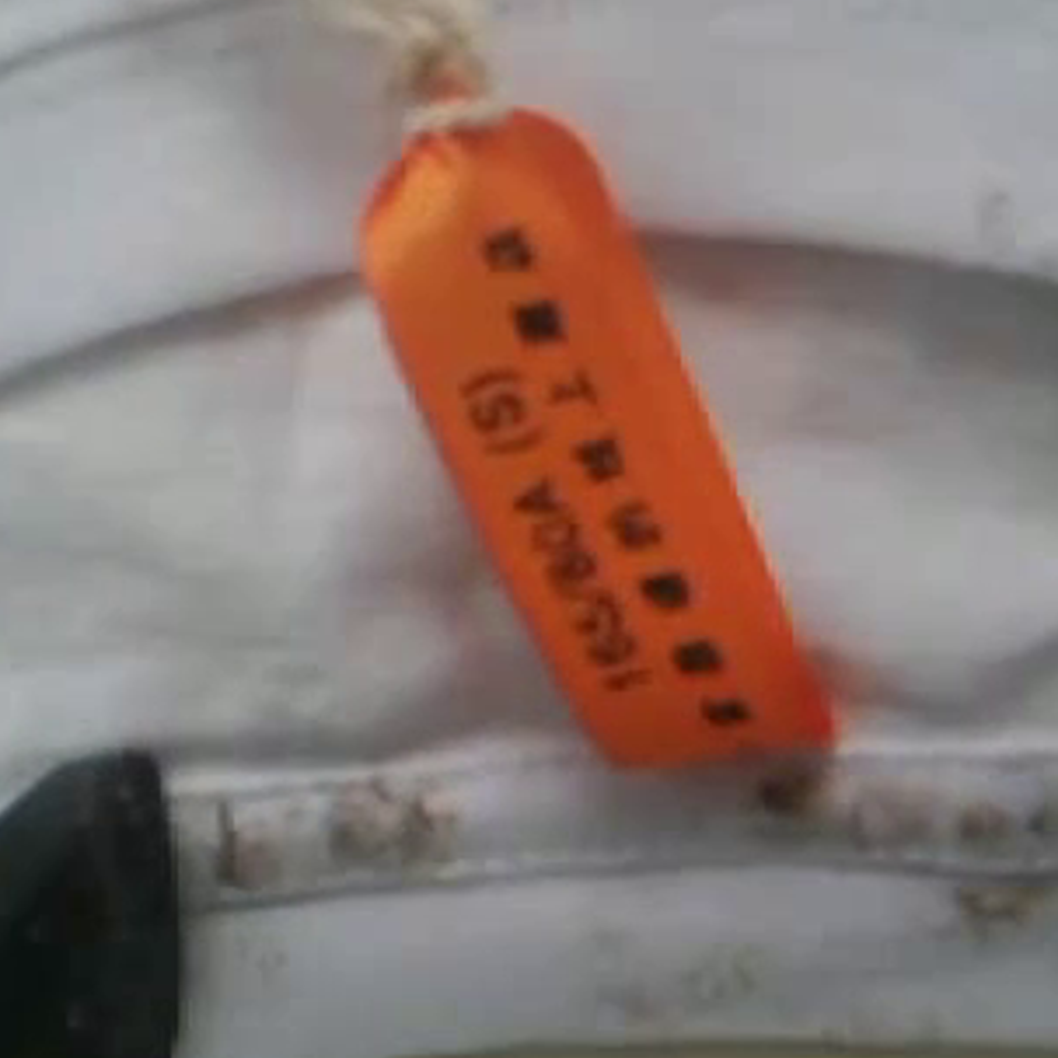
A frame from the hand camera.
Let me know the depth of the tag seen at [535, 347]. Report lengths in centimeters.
10.3

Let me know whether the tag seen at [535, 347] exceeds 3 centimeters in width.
no

